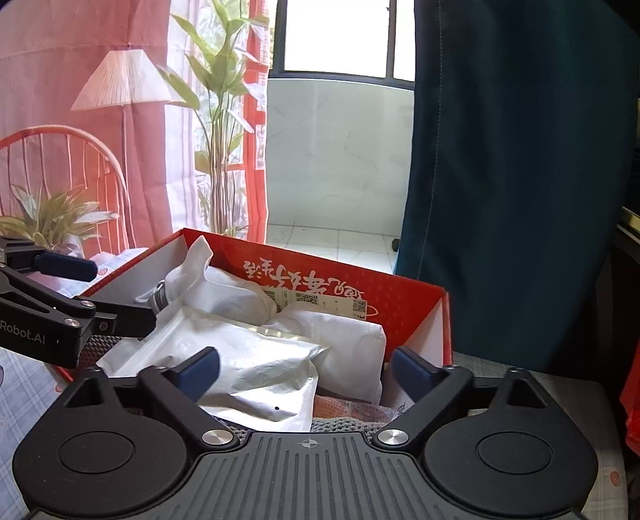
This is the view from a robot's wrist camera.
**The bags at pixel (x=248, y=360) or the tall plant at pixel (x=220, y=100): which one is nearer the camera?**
bags

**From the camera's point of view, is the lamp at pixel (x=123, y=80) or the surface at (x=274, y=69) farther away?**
surface at (x=274, y=69)

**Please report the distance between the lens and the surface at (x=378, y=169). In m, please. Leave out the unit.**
1.759

